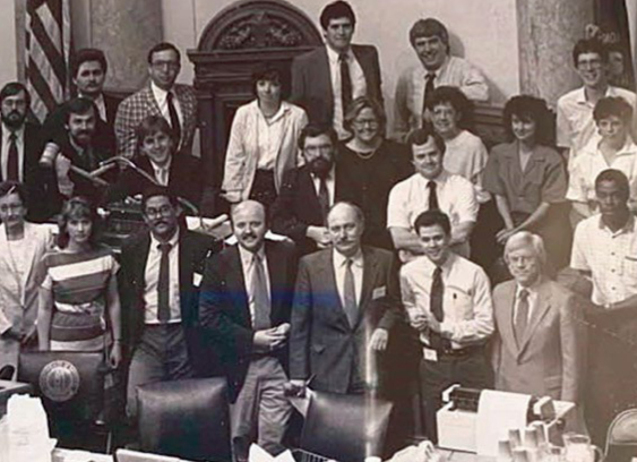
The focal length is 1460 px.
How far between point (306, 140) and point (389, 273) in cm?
62

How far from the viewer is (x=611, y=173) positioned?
520cm

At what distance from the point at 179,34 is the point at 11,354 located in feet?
5.40

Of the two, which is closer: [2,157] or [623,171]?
[623,171]

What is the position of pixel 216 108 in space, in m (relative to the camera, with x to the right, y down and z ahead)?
(-0.41, -0.49, 5.83)

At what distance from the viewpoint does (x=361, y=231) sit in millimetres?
5635

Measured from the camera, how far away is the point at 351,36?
18.4 feet

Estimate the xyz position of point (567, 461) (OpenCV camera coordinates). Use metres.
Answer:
(0.90, 0.83, 5.31)

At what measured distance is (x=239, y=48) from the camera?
19.0 ft

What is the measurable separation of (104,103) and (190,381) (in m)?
1.20

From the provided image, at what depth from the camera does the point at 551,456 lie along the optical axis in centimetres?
534

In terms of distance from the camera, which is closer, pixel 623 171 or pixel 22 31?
pixel 623 171

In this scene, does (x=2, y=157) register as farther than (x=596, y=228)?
Yes

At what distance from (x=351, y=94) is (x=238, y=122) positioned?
50 centimetres

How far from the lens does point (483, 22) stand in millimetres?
5370

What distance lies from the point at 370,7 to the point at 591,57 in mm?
881

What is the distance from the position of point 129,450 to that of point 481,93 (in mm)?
2114

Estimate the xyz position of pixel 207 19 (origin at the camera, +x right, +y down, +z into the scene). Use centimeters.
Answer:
(-44, -84, 579)

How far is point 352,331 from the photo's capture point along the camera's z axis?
18.7 ft

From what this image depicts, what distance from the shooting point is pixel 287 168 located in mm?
5748

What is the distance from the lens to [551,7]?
5.24 metres
